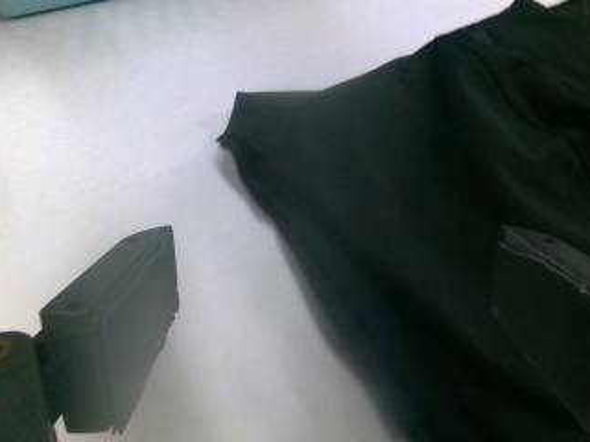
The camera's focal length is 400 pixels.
From this vantage point, how far off is the dark fabric at <498, 166>? (Unit: inches) Roughly is fine. Return JSON.

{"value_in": 6}

Is the spot at <520, 291> nearer to the point the photo was taken from than the spot at <489, 52>? Return JSON.

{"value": true}

Is the separation between the spot at <578, 94> and the camera under 10 inches? Return JSON.

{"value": true}

From this vantage point, how far off is the spot at <159, 361>? (Unit: inches) Roughly is fine. Return JSON.

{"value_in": 5}

Quick one: how much further out is the spot at <515, 67> than the spot at <517, 404>? (Unit: inches) Roughly is fine. Return JSON.

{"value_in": 3}

Depth reading at the spot at <581, 59>? (Unit: inches) Roughly is fine. Return JSON.

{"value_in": 7}

